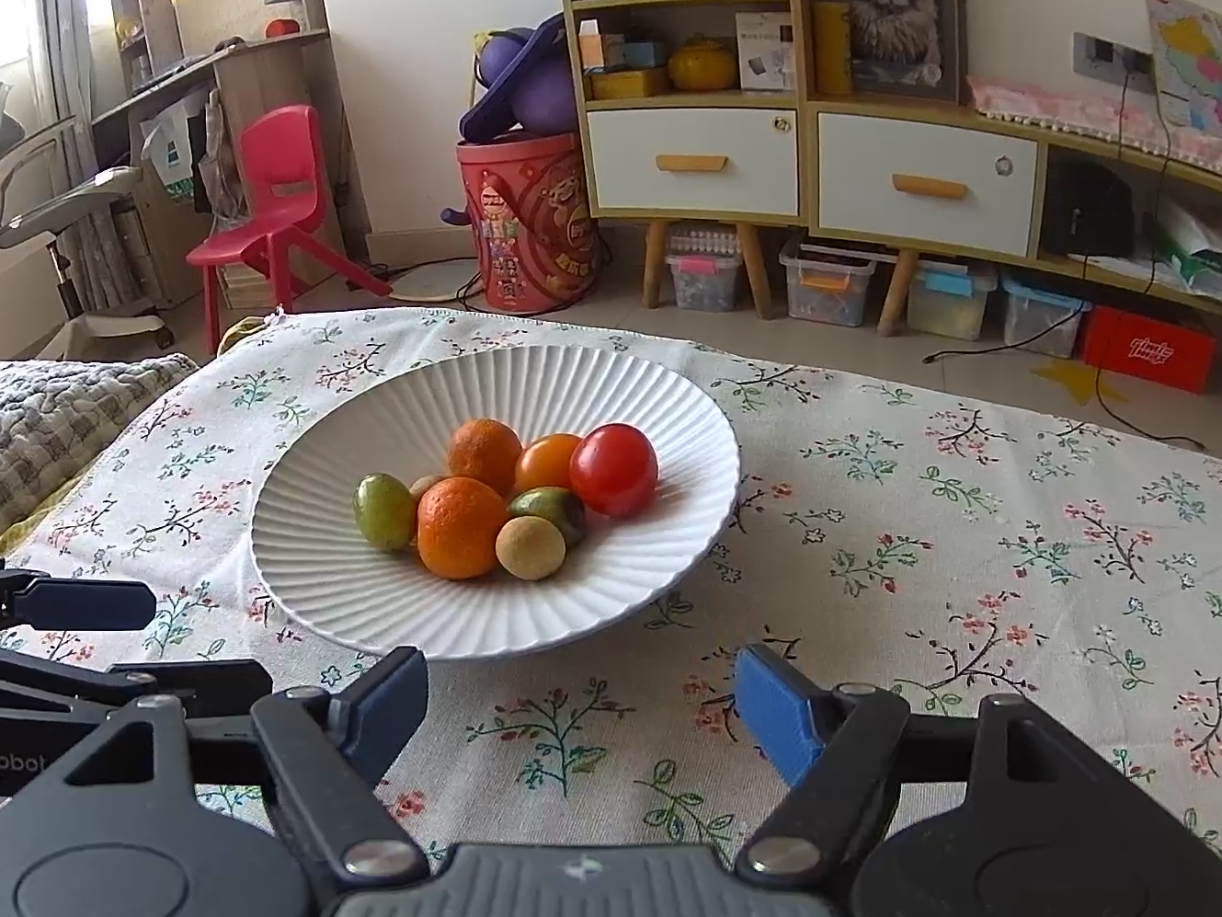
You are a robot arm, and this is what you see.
In a photo editor, should I drag the green fruit @ (383, 507) left or right to bring it horizontally closer to the red tomato @ (613, 465)?
right
Compared with the spot now at the image centre, does the white ridged plate @ (363, 598) slip out of the picture earlier or later when the camera turns left?
later
Would pushing the green fruit @ (383, 507) to the right, as seen from the camera, move it toward the red tomato @ (613, 465)?
yes
